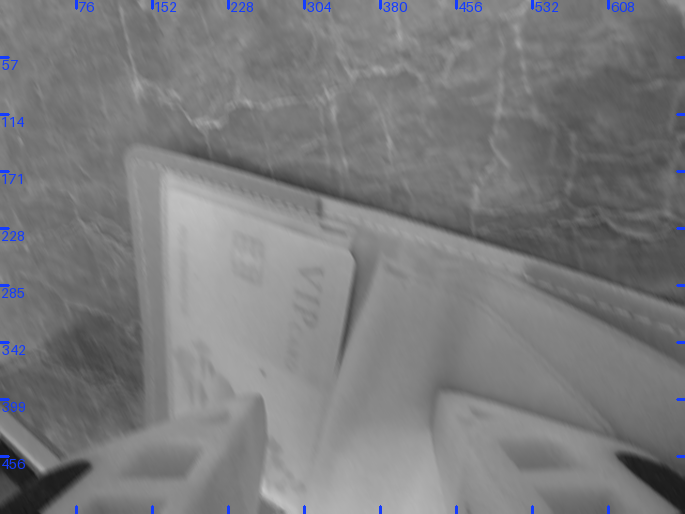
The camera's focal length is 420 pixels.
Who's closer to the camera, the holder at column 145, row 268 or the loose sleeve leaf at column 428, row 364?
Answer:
loose sleeve leaf
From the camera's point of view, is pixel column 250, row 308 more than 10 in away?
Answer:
No.
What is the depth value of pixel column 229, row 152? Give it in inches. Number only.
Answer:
4.2
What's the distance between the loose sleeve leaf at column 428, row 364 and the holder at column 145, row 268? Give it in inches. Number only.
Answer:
3.8
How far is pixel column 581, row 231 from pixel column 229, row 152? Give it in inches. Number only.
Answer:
3.2
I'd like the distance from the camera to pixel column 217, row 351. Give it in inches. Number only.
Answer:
4.7
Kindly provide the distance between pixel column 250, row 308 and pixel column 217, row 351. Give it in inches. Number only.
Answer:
0.9
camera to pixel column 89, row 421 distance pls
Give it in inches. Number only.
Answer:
7.8
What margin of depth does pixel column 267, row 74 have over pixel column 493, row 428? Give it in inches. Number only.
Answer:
0.9
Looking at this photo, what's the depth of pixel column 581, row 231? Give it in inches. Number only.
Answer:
2.8
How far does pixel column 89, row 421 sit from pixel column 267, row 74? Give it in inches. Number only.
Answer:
7.5
